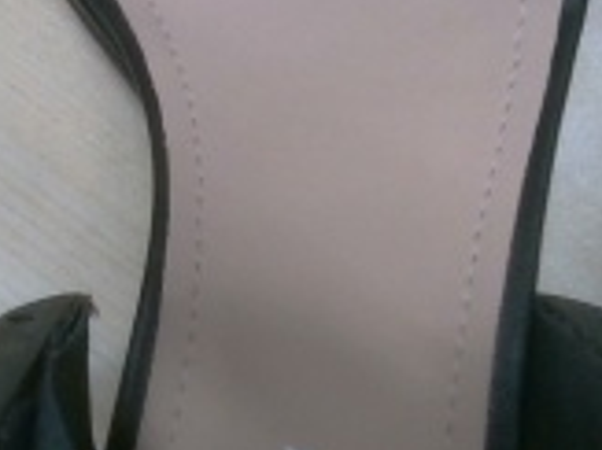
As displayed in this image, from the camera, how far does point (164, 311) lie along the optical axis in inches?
3.59

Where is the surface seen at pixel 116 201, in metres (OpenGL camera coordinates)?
(-0.031, 0.004, -0.135)

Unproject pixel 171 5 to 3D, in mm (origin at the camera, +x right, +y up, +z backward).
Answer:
(-16, 27, -99)

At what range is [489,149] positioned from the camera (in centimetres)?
9.1

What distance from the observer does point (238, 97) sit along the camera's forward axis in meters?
0.09

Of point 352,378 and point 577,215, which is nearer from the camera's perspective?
point 352,378

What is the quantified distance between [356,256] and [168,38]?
35 millimetres

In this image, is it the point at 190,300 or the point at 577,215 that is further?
the point at 577,215

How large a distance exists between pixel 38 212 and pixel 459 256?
7.8 centimetres

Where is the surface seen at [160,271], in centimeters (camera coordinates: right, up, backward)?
(-1.8, -0.6, -9.9)

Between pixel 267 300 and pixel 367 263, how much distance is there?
0.038 ft

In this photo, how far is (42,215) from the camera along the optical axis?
135mm

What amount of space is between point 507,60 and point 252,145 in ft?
0.10

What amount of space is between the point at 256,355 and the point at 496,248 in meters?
0.03

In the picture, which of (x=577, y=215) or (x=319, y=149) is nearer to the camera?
(x=319, y=149)

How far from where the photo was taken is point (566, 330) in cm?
8.9

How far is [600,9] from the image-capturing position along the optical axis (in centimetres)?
13.2

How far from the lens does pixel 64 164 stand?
0.441 feet

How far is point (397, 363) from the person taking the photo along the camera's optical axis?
0.09 m

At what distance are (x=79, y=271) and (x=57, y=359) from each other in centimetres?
5.2

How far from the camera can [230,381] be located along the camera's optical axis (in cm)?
8.7
